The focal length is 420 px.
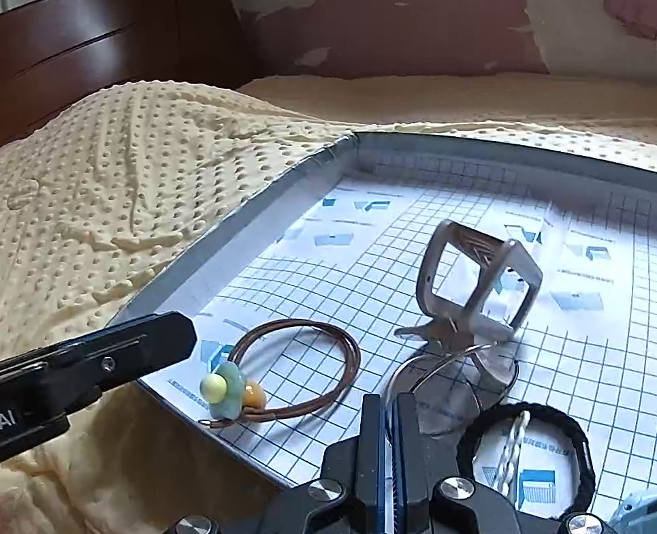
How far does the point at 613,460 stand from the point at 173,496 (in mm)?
171

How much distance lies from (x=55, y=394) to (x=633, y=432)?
0.185m

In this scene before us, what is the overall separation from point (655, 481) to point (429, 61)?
109.3cm

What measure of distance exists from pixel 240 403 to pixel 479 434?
0.089 m

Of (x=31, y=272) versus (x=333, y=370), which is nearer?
(x=333, y=370)

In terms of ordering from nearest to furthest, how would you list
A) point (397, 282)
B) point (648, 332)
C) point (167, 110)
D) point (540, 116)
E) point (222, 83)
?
point (648, 332) < point (397, 282) < point (167, 110) < point (540, 116) < point (222, 83)

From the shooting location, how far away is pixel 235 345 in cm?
18.6

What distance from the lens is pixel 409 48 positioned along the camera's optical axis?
99.2 centimetres

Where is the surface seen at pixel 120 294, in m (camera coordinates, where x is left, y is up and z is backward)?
(0.160, -0.018, -0.292)

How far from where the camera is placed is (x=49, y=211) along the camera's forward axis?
402 millimetres

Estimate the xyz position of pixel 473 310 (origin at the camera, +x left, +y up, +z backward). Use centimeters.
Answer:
(-4.7, -1.4, -13.1)

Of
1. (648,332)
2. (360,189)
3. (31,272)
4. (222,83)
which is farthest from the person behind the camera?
(222,83)

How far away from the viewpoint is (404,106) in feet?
2.660

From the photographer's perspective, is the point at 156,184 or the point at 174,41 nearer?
the point at 156,184

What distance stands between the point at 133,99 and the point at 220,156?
21.5 cm

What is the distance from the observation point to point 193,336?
0.494ft

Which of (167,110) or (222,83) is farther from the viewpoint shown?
(222,83)

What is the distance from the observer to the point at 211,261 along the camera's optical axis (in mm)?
239

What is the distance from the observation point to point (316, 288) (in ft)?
0.719

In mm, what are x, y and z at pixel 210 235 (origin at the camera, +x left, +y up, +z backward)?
(70, 19, -239)

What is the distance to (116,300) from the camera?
0.951 feet

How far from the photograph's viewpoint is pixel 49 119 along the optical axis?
0.708m

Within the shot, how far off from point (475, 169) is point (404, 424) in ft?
0.739
